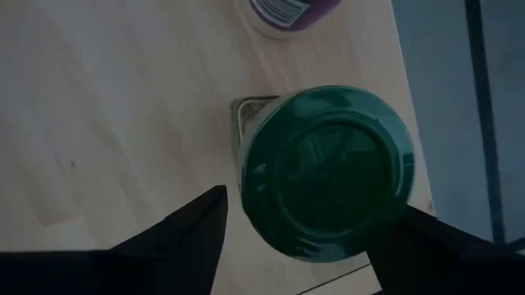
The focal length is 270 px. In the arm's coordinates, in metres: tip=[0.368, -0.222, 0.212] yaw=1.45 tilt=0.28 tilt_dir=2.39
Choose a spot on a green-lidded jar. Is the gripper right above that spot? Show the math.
Green-lidded jar: at (324, 173)
Going straight down, the gripper lands at: (290, 194)
Gap right in the image ~ -0.002 m
Gap up in the image ~ 0.018 m
Image right, in the arm's axes = (cos(yaw), sin(yaw)) = (cos(1.45), sin(1.45)) = (0.121, 0.993)
Image up, in the arm's axes = (-sin(yaw), cos(yaw)) = (-0.993, 0.121)
Move = gap right * image right + gap up * image up = -0.002 * (0.121, 0.993) + 0.018 * (-0.993, 0.121) = (-0.018, 0.000) m
New position = tip + move = (0.368, -0.222) + (-0.018, 0.000) = (0.350, -0.222) m
Length of the move = sqrt((-0.018)**2 + 0.000**2) = 0.018 m
Lined up (within 0.02 m)? 0.018 < 0.02, so yes
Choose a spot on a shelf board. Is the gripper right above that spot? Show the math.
Shelf board: at (116, 98)
Going straight down, the gripper lands at: (290, 194)
Gap right in the image ~ -0.085 m
Gap up in the image ~ 0.040 m
Image right, in the arm's axes = (cos(yaw), sin(yaw)) = (cos(1.45), sin(1.45)) = (0.121, 0.993)
Image up, in the arm's axes = (-sin(yaw), cos(yaw)) = (-0.993, 0.121)
Move = gap right * image right + gap up * image up = -0.085 * (0.121, 0.993) + 0.040 * (-0.993, 0.121) = (-0.050, -0.080) m
New position = tip + move = (0.368, -0.222) + (-0.050, -0.080) = (0.318, -0.302) m
Length of the move = sqrt((-0.050)**2 + (-0.080)**2) = 0.094 m
Lined up (within 0.02 m)? 0.094 >= 0.02, so no
